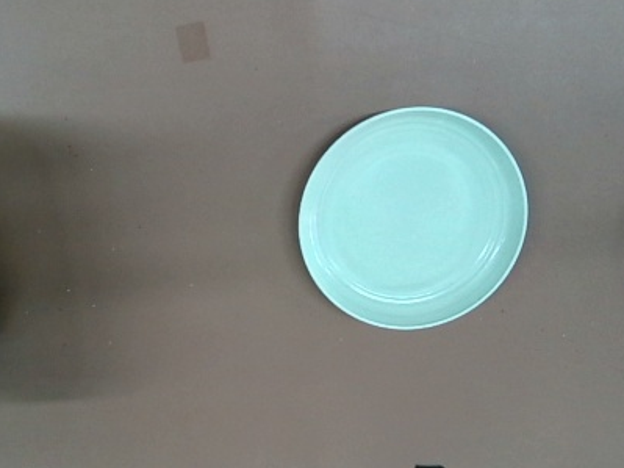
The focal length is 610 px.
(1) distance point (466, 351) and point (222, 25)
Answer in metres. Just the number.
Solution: 0.375
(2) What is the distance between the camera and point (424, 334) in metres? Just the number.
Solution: 0.588
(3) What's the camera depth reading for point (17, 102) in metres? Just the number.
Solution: 0.505
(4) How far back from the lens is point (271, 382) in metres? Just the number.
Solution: 0.592
